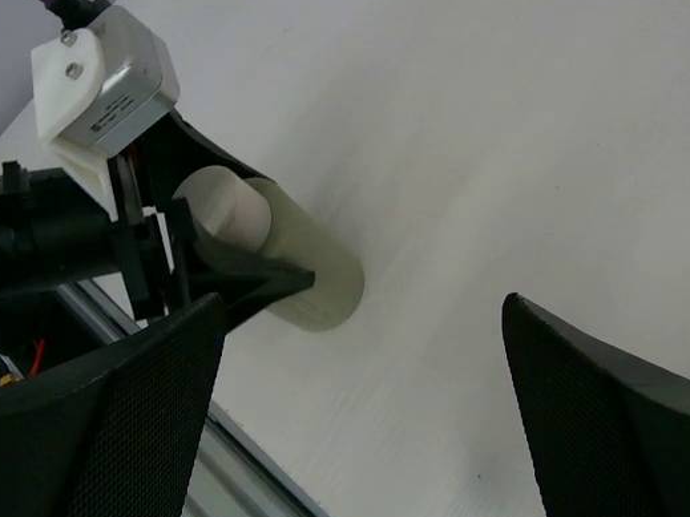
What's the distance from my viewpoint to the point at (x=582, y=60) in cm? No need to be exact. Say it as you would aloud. Thirty-nine centimetres.
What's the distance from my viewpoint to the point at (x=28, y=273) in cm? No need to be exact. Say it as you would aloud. Twenty-four centimetres.
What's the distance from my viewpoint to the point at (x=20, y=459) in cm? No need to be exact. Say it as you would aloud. Seven centimetres.
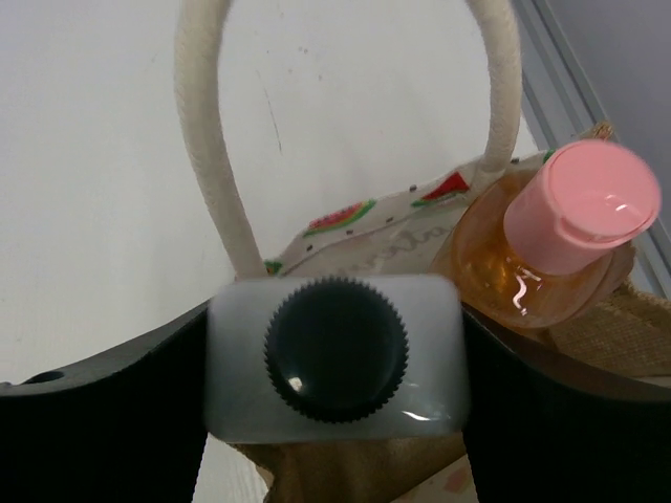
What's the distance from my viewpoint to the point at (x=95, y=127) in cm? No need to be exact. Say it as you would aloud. Thirty-six centimetres.
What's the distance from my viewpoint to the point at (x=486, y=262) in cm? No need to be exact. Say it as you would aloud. Thirteen centimetres.
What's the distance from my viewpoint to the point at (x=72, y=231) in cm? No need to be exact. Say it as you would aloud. Thirty-three centimetres.
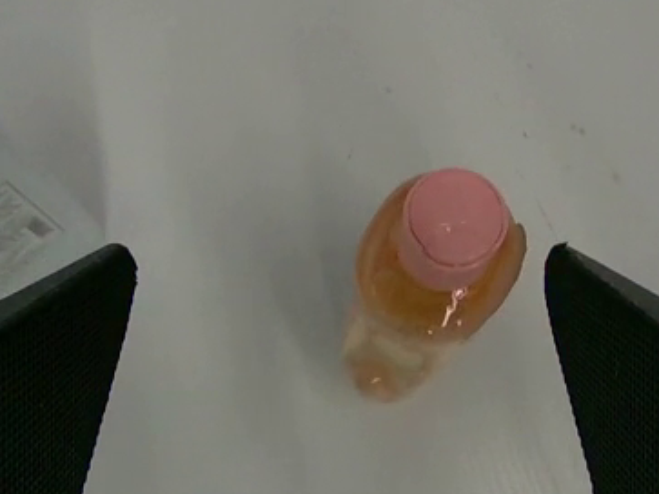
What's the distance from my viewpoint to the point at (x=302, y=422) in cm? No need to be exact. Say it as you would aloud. Thirty-eight centimetres.
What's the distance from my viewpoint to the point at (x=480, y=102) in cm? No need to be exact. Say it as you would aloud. Forty-three centimetres.
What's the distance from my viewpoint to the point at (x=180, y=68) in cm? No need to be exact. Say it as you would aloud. Forty-four centimetres.
